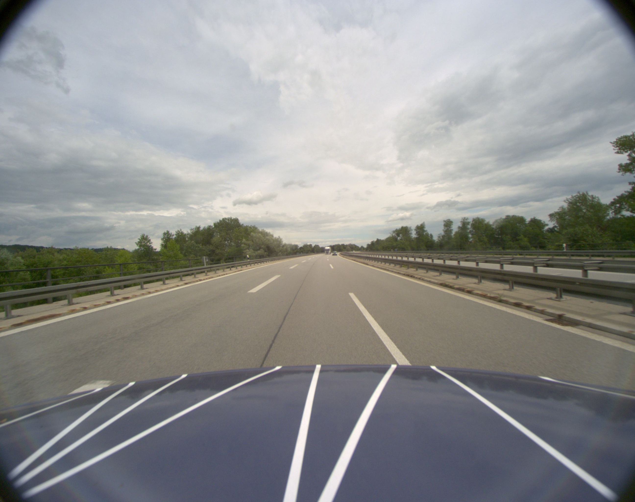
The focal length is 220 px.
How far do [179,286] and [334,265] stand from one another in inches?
617

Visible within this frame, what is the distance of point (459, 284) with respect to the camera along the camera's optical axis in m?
9.07

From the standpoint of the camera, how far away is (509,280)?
20.9 ft

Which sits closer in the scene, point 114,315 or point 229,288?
point 114,315

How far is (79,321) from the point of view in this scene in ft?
18.4

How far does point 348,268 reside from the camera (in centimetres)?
2033

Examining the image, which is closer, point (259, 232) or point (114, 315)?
point (114, 315)

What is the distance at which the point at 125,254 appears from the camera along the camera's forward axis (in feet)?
125

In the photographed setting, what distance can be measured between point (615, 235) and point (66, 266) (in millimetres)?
110829

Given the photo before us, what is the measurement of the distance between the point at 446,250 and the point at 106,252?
92.9 meters

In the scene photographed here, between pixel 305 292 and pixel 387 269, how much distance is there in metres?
9.82

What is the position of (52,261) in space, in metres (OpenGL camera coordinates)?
(-49.24, -1.57, -41.23)

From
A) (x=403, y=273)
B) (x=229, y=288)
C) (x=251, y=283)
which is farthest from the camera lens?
(x=403, y=273)

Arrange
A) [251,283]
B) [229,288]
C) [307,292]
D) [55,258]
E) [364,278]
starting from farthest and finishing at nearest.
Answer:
[55,258] > [364,278] > [251,283] > [229,288] > [307,292]

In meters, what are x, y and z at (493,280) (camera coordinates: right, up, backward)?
(5.44, -0.84, -6.93)

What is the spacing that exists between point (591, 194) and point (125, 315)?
58125 mm

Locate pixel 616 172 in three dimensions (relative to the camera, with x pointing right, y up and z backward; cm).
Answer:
(4730, 1282, -3539)

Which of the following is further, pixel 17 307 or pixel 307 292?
pixel 307 292

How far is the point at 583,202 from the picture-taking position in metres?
35.7

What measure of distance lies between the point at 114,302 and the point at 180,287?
10.2ft

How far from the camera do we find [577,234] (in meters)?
28.9

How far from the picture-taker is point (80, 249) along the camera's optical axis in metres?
57.9

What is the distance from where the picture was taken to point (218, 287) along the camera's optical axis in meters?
10.5
